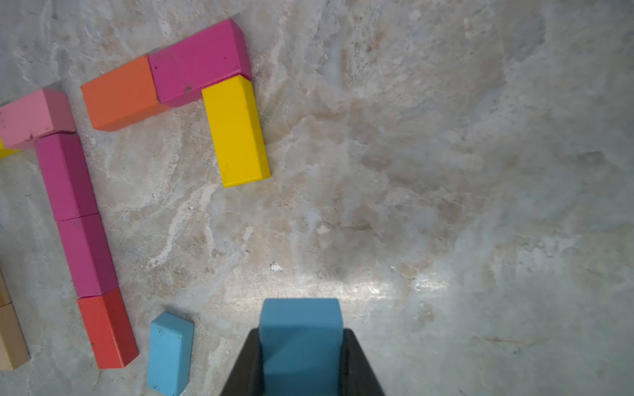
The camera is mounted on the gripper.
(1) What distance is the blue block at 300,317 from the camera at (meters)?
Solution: 0.082 m
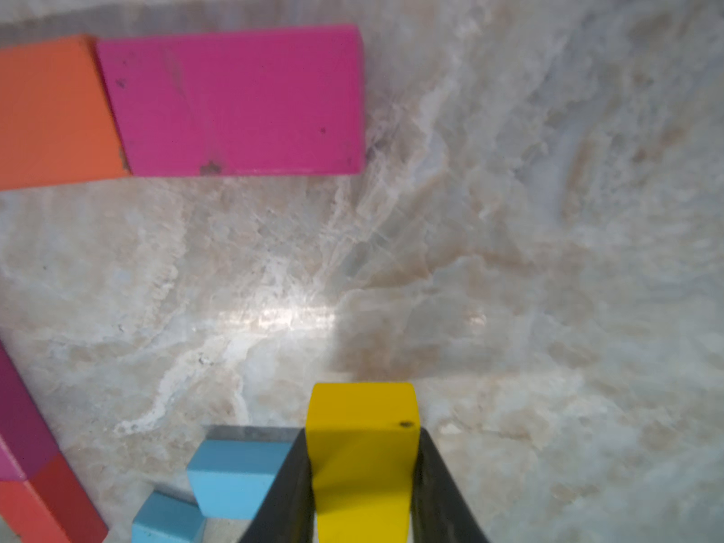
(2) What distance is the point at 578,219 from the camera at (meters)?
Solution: 0.089 m
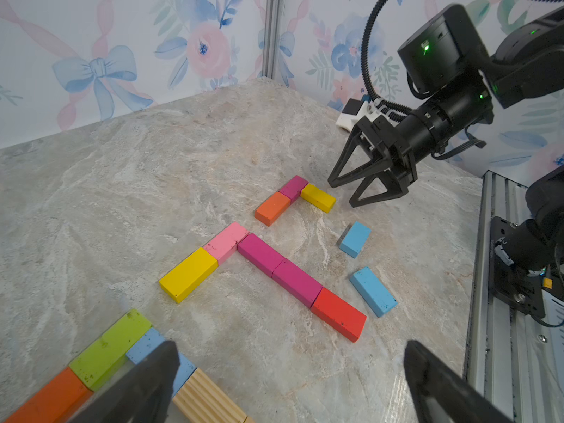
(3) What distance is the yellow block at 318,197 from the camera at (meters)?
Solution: 0.409 m
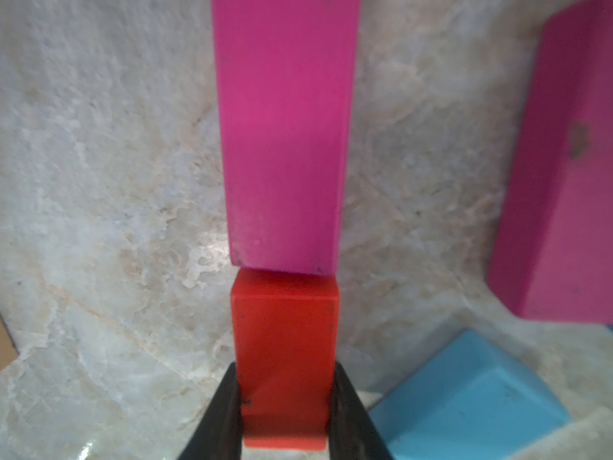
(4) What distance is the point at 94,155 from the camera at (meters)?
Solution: 0.078 m
